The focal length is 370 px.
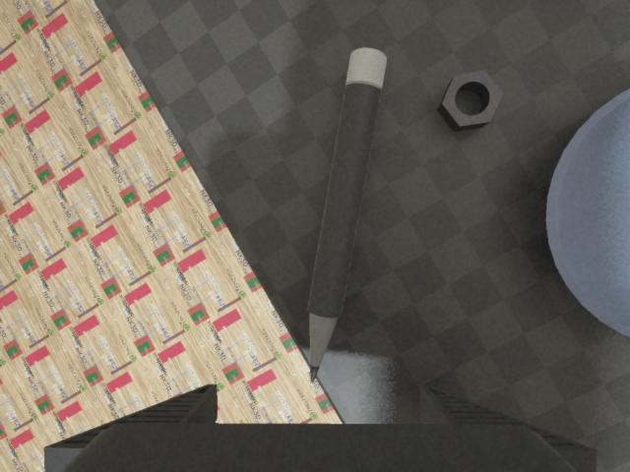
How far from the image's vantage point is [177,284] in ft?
3.027

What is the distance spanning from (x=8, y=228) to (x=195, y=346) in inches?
22.97

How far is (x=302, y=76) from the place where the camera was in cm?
15.9

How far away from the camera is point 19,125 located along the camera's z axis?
953 millimetres

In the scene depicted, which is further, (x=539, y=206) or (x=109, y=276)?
(x=109, y=276)

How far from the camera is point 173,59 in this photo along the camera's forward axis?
6.53 inches

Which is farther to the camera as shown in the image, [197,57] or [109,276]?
[109,276]

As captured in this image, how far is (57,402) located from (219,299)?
1.749ft

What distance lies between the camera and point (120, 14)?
16.8 cm

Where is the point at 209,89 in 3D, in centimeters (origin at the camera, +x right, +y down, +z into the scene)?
(-4.7, -6.4, 16.5)

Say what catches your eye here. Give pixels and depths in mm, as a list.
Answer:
- nut (478, 88): 145 mm

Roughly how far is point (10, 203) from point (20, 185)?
5.5 cm

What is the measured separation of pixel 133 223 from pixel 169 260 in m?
0.129

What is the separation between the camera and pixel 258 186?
0.164m

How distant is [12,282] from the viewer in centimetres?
98.2

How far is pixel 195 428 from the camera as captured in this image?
0.093 m

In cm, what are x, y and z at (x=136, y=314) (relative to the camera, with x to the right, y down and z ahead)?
(-44.9, 19.7, 94.2)

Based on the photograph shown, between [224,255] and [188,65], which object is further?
[224,255]
